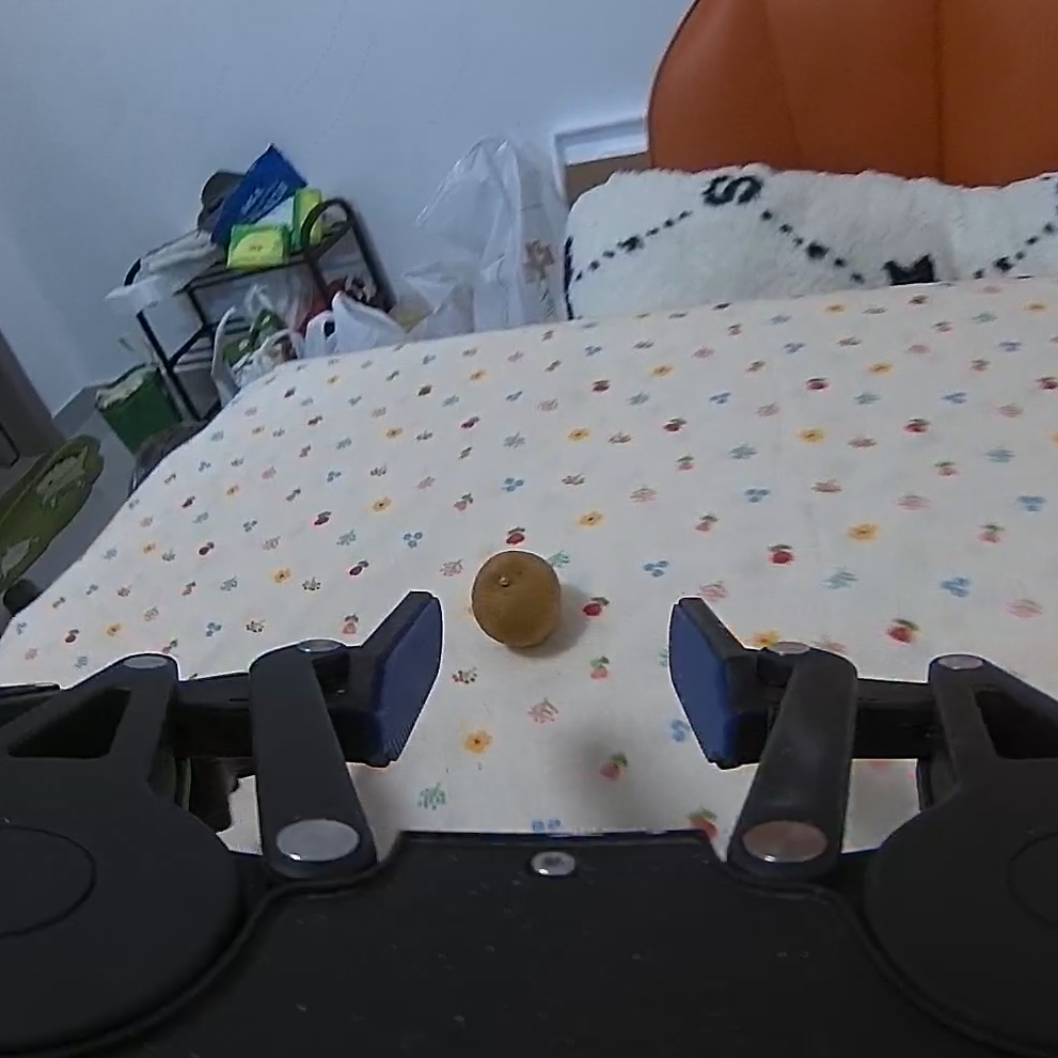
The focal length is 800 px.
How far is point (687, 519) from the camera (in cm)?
24.7
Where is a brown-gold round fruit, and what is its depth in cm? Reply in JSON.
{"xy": [516, 590], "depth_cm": 21.5}
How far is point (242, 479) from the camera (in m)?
0.344
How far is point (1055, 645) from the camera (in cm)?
16.6
